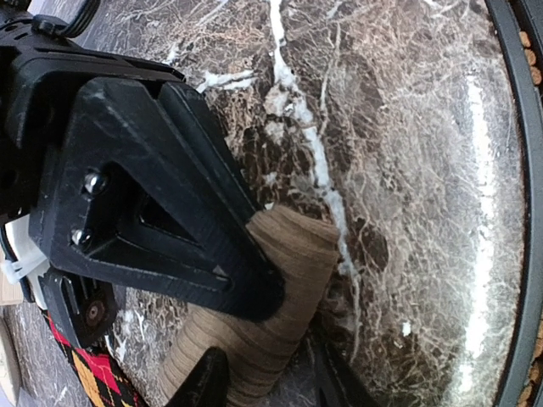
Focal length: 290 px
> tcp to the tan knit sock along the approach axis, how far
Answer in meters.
0.009 metres
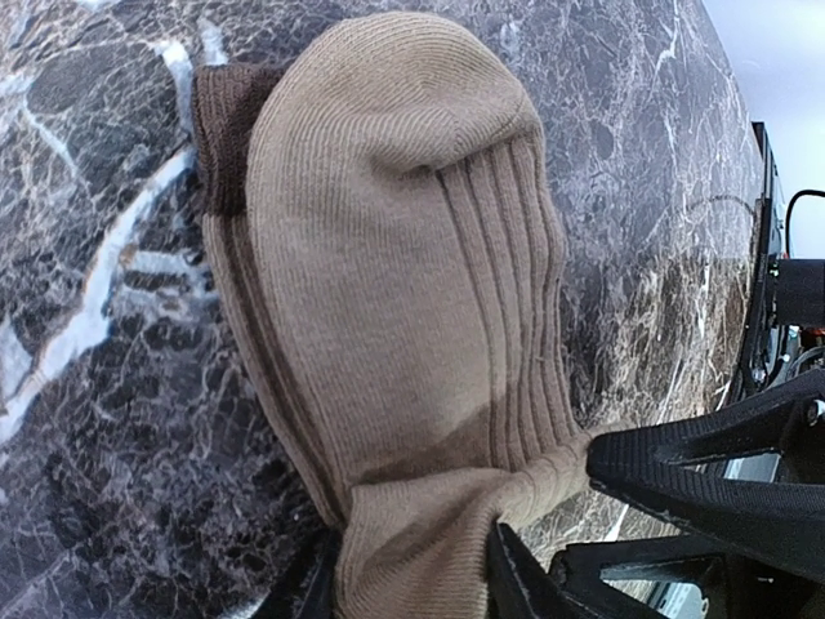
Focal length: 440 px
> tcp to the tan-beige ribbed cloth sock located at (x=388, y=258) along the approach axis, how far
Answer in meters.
0.023 metres
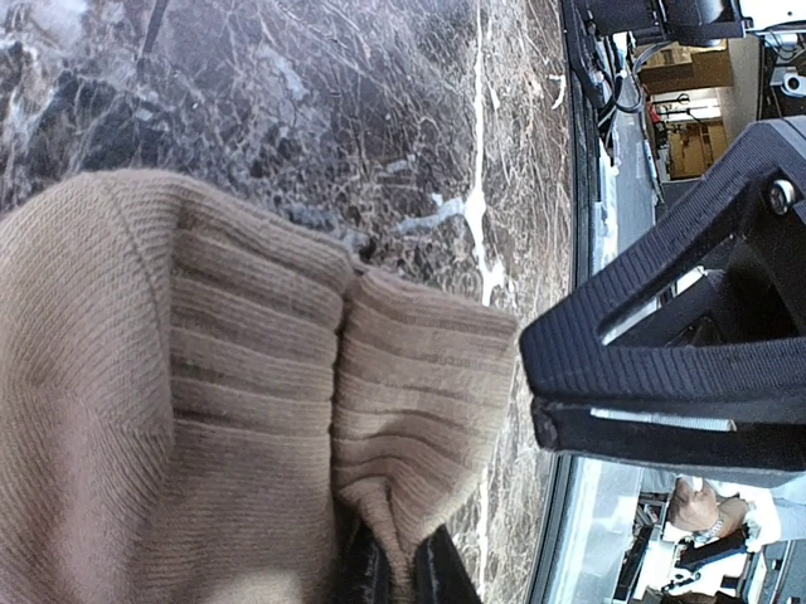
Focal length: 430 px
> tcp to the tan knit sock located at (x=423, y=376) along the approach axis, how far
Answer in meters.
0.008 metres
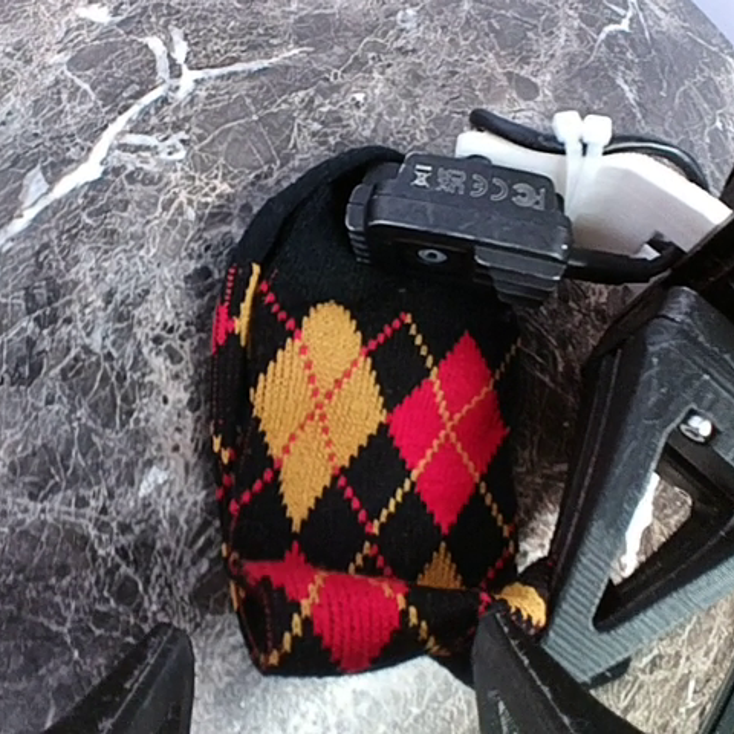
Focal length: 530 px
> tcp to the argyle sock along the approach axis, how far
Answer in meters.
0.055 metres
